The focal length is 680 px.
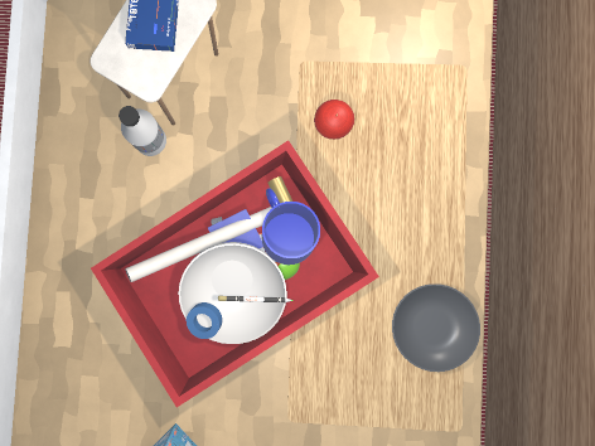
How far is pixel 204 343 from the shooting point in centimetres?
124.4

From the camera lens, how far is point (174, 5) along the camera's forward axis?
993 mm

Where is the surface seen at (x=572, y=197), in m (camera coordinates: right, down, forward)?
(0.546, -0.053, 1.446)

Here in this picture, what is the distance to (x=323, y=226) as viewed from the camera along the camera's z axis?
4.135 feet

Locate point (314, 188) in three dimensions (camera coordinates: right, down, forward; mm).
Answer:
(26, -55, 1102)

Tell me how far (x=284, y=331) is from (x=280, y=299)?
73 millimetres

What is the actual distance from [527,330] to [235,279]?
2.544 ft

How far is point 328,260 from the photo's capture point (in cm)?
126.5

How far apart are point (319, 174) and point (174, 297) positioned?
1.152 ft

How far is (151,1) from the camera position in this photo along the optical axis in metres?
0.992

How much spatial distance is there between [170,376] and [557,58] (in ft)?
3.507

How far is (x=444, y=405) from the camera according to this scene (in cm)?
126.9

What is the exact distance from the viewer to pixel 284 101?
1279 millimetres

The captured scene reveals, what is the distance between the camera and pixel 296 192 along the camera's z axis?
4.159 feet

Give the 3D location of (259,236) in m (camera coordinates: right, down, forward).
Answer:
(-0.068, 0.023, 1.200)

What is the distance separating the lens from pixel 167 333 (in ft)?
4.068
